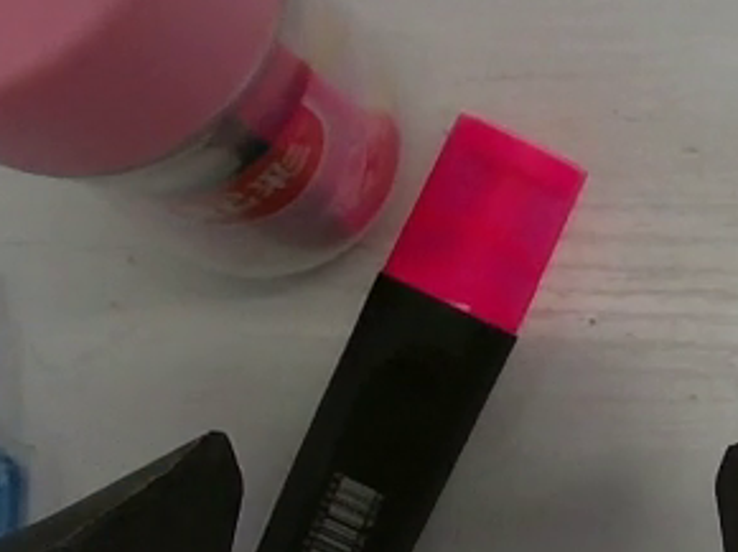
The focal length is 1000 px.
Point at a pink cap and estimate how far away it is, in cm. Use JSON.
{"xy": [484, 227], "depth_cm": 17.4}
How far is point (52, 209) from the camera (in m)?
0.190
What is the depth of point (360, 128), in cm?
15.0
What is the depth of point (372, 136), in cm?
15.8
